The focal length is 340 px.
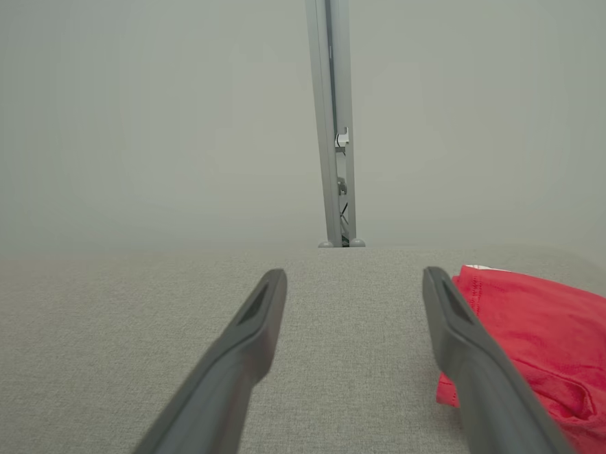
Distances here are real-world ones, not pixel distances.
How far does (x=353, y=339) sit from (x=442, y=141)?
1.800ft

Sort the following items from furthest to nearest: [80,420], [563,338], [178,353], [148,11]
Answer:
[148,11]
[178,353]
[80,420]
[563,338]

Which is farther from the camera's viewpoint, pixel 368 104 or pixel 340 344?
pixel 368 104

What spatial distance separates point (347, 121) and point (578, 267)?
0.506m

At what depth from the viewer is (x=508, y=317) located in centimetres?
22.9

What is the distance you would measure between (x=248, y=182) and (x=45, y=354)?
0.524 metres

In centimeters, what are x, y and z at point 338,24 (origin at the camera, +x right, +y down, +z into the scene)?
(6.7, -38.5, 66.0)

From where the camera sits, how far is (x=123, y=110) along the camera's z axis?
0.780 metres

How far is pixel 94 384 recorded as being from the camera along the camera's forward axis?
30.6 centimetres

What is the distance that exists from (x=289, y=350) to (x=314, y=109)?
547mm

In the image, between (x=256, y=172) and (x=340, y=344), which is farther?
(x=256, y=172)

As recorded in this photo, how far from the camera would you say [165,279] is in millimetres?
471

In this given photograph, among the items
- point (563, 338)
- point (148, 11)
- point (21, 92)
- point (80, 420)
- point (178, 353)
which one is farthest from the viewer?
point (21, 92)

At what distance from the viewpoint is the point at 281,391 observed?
0.885 feet

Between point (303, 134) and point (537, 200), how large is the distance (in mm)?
553

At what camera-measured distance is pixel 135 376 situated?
307 millimetres

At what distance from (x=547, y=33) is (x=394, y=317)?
0.640m

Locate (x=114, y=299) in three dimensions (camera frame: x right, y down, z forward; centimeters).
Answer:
(-22.4, 8.7, 43.1)

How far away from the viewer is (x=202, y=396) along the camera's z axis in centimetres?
6.4

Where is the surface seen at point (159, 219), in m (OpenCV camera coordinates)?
(-0.344, -0.016, 0.873)

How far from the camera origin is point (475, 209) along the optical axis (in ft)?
2.469

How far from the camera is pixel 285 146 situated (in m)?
0.762

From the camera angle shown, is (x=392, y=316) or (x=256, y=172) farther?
(x=256, y=172)
